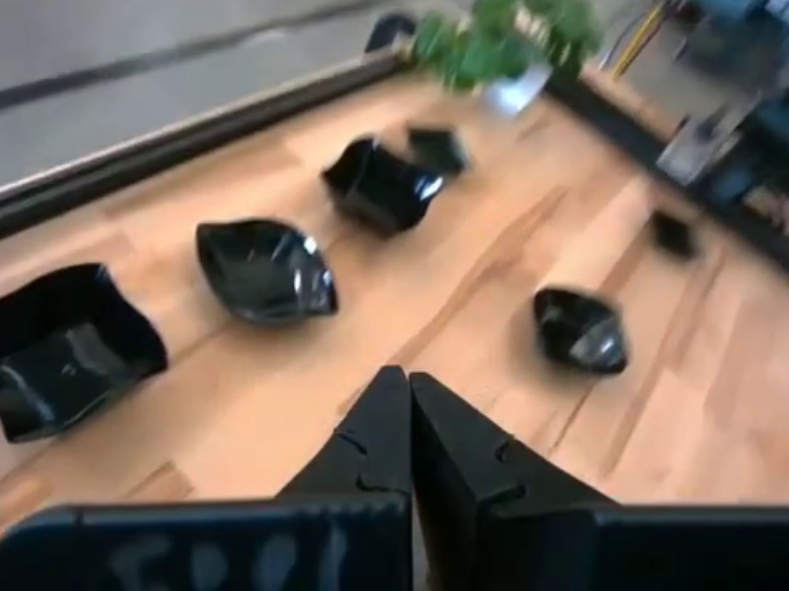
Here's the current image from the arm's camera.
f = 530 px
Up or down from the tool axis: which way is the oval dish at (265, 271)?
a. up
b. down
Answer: b.
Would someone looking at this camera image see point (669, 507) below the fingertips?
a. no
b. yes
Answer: b.
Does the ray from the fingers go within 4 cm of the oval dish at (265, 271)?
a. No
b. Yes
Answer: a.
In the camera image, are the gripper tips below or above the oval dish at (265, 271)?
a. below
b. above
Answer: a.
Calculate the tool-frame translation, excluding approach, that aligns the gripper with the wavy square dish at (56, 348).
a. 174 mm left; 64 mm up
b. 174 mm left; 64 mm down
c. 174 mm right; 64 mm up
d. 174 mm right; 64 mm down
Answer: b.
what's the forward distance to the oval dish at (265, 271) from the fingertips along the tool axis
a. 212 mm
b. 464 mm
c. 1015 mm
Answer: a.
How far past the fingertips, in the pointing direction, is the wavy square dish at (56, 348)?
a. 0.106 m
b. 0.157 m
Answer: b.
